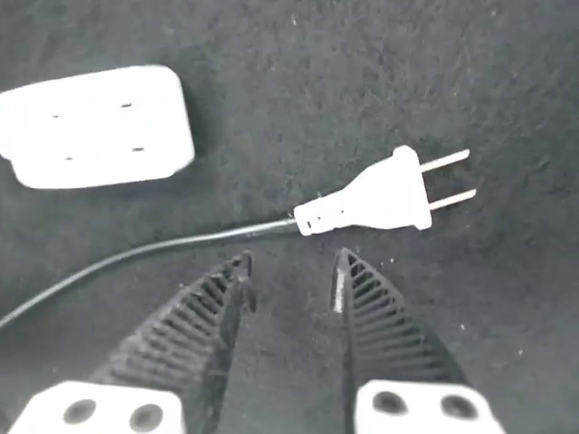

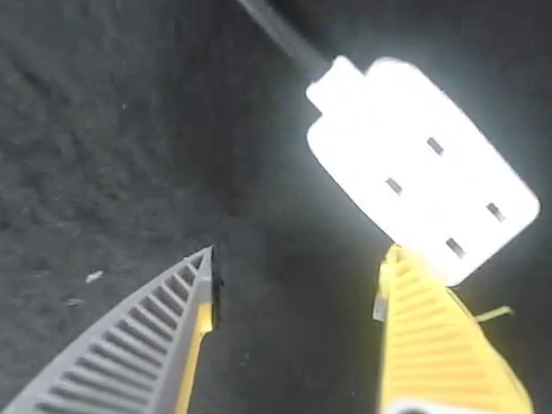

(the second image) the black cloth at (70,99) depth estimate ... 133 mm
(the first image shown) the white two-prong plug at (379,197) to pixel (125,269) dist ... 92 mm
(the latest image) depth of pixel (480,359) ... 91 mm
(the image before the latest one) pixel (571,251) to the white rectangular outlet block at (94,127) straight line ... 146 mm
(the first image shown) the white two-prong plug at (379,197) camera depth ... 122 mm
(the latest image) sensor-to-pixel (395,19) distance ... 127 mm
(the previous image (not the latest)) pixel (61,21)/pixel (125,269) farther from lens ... pixel (125,269)
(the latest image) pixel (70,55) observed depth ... 129 mm
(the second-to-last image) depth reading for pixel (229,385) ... 162 mm
